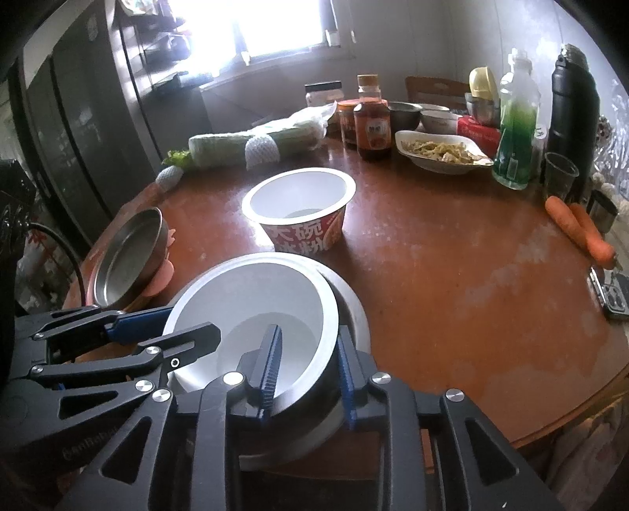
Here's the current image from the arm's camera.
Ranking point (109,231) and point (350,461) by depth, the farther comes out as point (109,231).
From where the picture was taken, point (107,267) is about 0.249 m away.
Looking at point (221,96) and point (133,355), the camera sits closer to point (133,355).
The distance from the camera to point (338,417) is 0.097 m.
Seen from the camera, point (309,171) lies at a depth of 0.255 m.
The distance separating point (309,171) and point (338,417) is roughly 0.237 m.
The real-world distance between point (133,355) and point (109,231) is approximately 0.508 m.
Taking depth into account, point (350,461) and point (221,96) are 1.619 m apart.
